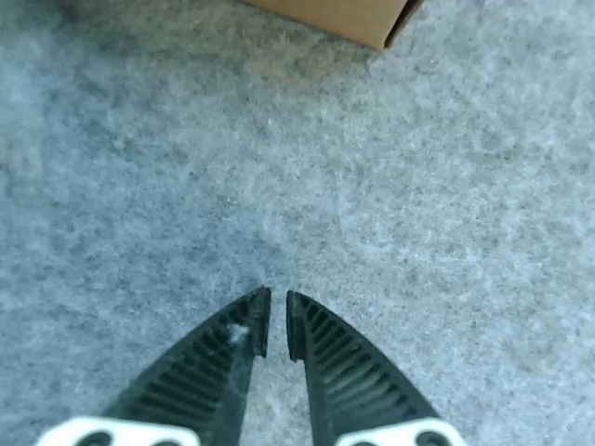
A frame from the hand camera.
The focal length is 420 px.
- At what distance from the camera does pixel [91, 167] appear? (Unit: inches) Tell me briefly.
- Along the camera's viewing axis, pixel [91, 167] is 5.1 inches out.
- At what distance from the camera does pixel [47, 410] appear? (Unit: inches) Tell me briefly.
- Along the camera's viewing axis, pixel [47, 410] is 4.8 inches out.
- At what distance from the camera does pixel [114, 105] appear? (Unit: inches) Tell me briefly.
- Along the camera's viewing axis, pixel [114, 105] is 5.3 inches out.
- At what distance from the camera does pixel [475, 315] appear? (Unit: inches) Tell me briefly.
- Along the camera's viewing axis, pixel [475, 315] is 5.5 inches out.
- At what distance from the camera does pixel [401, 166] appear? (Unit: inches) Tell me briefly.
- Along the camera's viewing axis, pixel [401, 166] is 5.6 inches out.
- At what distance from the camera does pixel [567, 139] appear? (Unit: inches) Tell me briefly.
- Along the camera's viewing axis, pixel [567, 139] is 5.9 inches out.
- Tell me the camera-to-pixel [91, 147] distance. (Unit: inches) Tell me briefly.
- The z-distance from the camera to pixel [91, 147] is 5.2 inches.
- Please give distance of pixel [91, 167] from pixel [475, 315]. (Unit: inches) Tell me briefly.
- Pixel [475, 315] lies at a distance from pixel [91, 167] of about 5.2 inches.
